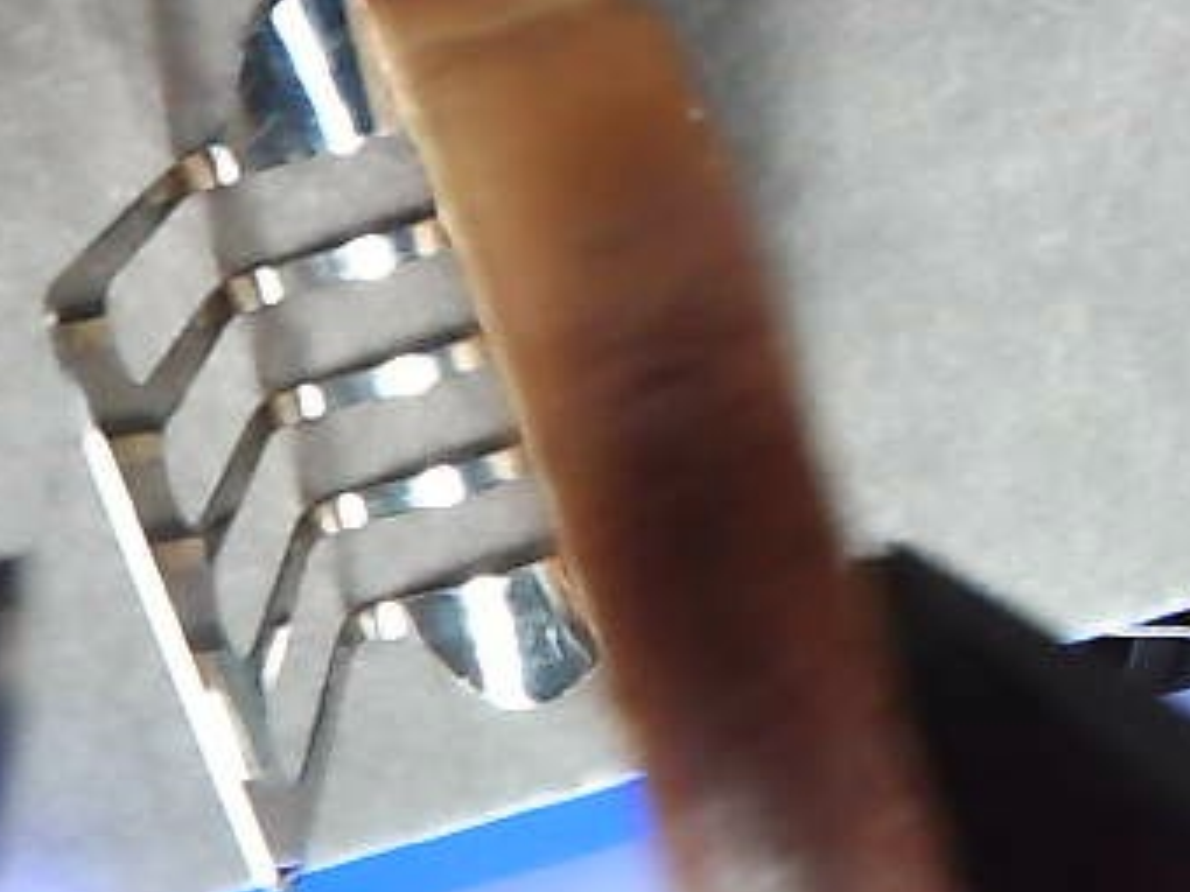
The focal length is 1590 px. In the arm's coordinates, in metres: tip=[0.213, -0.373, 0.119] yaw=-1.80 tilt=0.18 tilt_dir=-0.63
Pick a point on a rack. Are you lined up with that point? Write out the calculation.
Rack: pixel (425, 487)
Spot straight below the gripper: (399, 323)
Gap right in the picture ≈ 0.003 m
Gap up in the picture ≈ -0.026 m
Picture right, in the arm's axes = (cos(yaw), sin(yaw)) = (cos(-1.80), sin(-1.80)) = (-0.227, -0.974)
Picture up, in the arm's axes = (-sin(yaw), cos(yaw)) = (0.974, -0.227)
Move = gap right · picture right + gap up · picture up = 0.003 · (-0.227, -0.974) + (-0.026) · (0.974, -0.227) = (-0.026, 0.003) m
Goal = tip + move = (0.213, -0.373) + (-0.026, 0.003) = (0.187, -0.370) m
Length of the move = √((-0.026)² + 0.003²) = 0.026 m
Lined up (within 0.02 m)? 0.026 ≥ 0.02, so no
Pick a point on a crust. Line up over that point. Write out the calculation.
Crust: pixel (600, 313)
Spot straight below the gripper: (399, 323)
Gap right in the picture ≈ 0.007 m
Gap up in the picture ≈ 0.030 m
Picture right, in the arm's axes = (cos(yaw), sin(yaw)) = (cos(-1.80), sin(-1.80)) = (-0.227, -0.974)
Picture up, in the arm's axes = (-sin(yaw), cos(yaw)) = (0.974, -0.227)
Move = gap right · picture right + gap up · picture up = 0.007 · (-0.227, -0.974) + 0.030 · (0.974, -0.227) = (0.028, -0.014) m
Goal = tip + move = (0.213, -0.373) + (0.028, -0.014) = (0.241, -0.387) m
Length of the move = √(0.028² + (-0.014)²) = 0.031 m
Lined up before the move (within 0.02 m)? 0.031 ≥ 0.02, so no
